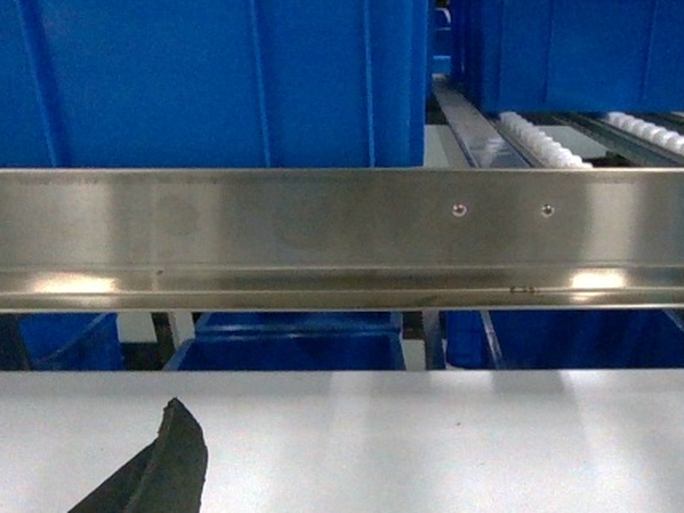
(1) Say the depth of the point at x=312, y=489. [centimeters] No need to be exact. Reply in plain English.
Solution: The range from the camera to the point at x=312, y=489 is 42 centimeters.
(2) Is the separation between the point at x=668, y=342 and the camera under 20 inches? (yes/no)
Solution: No.
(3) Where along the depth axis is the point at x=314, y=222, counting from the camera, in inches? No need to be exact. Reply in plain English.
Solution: The range from the camera to the point at x=314, y=222 is 17 inches.
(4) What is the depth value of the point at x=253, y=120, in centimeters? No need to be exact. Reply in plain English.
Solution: The estimated depth of the point at x=253, y=120 from the camera is 42 centimeters.
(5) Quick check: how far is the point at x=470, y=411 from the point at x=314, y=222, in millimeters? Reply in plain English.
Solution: The distance separating the point at x=470, y=411 and the point at x=314, y=222 is roughly 186 millimeters.
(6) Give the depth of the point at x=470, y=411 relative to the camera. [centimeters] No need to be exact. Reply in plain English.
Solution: From the lens, the point at x=470, y=411 is about 48 centimeters away.
